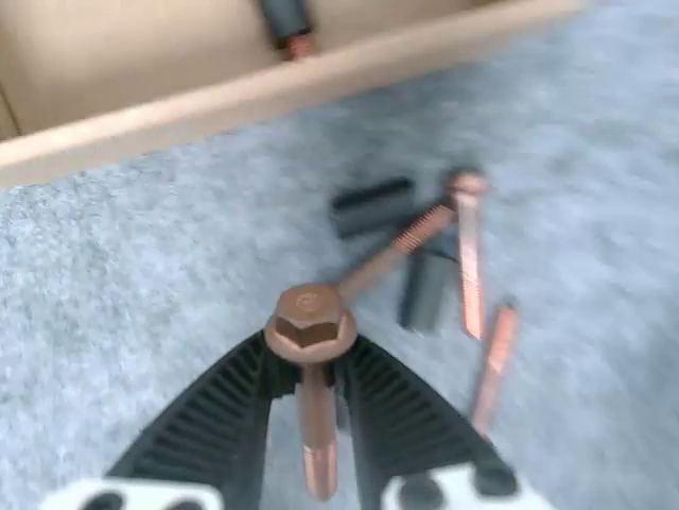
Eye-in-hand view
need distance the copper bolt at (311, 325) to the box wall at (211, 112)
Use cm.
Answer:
Approximately 6.5 cm.
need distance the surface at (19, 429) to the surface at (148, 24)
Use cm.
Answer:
Approximately 17.9 cm.
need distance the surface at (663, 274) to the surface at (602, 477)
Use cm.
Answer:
Approximately 10.9 cm.
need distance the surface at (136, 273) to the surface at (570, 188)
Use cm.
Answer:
Approximately 19.3 cm.
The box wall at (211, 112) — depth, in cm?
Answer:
Approximately 13.2 cm.
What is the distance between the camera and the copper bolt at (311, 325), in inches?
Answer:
Approximately 4.5 in.
